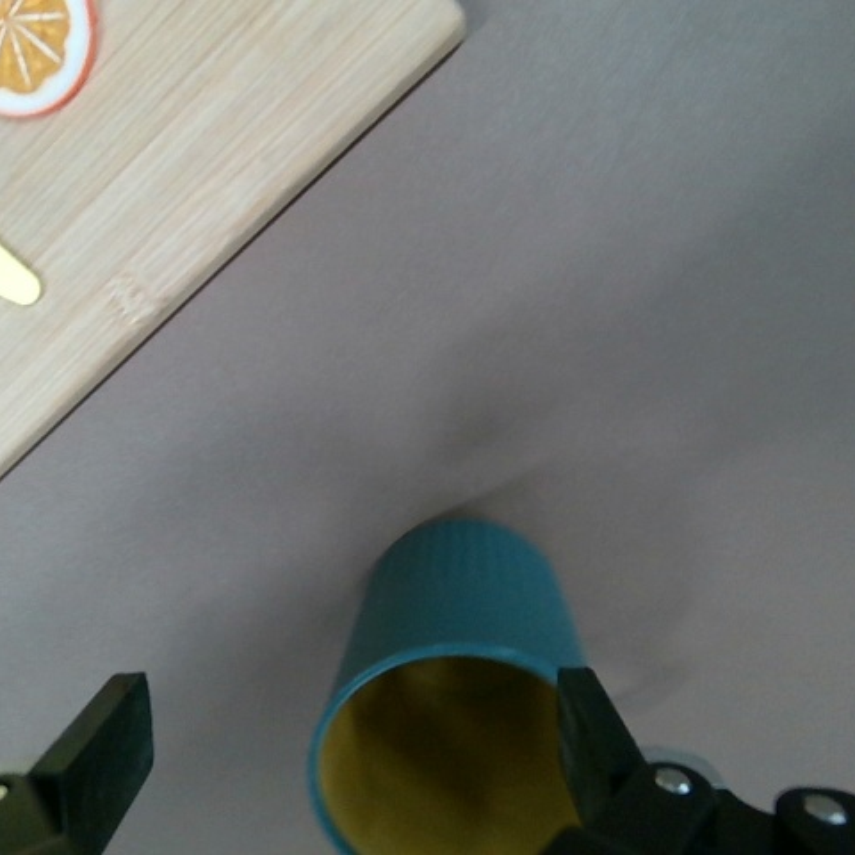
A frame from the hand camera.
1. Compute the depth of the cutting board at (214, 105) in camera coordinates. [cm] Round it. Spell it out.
Twenty-two centimetres
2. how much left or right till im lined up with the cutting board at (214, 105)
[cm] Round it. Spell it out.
Left by five centimetres
